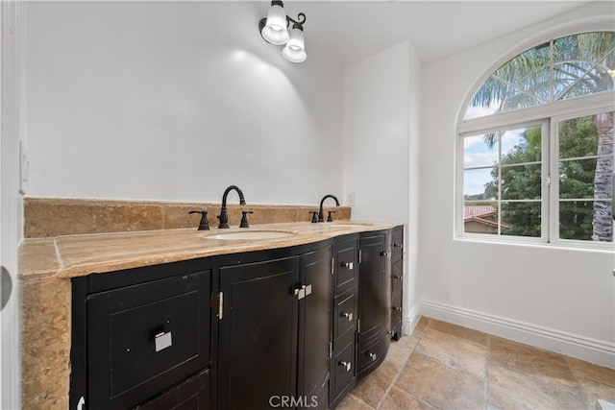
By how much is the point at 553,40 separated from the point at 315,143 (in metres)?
2.05

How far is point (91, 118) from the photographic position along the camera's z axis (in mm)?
944

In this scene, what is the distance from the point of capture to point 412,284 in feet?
6.89

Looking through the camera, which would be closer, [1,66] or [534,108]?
[1,66]

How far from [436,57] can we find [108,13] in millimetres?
2484

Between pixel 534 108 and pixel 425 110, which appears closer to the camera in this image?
pixel 534 108

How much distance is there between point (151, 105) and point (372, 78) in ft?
6.06

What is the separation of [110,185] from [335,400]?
4.80 ft

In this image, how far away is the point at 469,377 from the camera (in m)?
1.44

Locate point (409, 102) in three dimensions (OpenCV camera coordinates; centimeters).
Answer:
(86, -86, 195)

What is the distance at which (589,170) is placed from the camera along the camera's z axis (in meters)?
1.71

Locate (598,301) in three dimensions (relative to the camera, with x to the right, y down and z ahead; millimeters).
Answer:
(2000, 661, 1600)

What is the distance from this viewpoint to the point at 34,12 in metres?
0.83

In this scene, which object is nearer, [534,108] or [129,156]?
[129,156]

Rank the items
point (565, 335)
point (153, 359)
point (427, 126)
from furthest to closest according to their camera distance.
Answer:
point (427, 126) > point (565, 335) > point (153, 359)

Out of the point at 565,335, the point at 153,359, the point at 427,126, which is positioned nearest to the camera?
the point at 153,359

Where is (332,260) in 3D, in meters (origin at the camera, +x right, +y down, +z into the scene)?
(0.12, 0.27, 1.12)

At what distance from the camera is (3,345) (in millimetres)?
305

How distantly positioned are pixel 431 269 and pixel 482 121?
1.45 metres

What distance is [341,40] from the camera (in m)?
1.99

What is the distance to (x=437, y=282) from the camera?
2240 mm

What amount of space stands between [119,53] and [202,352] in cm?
124

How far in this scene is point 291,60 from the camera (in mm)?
1627
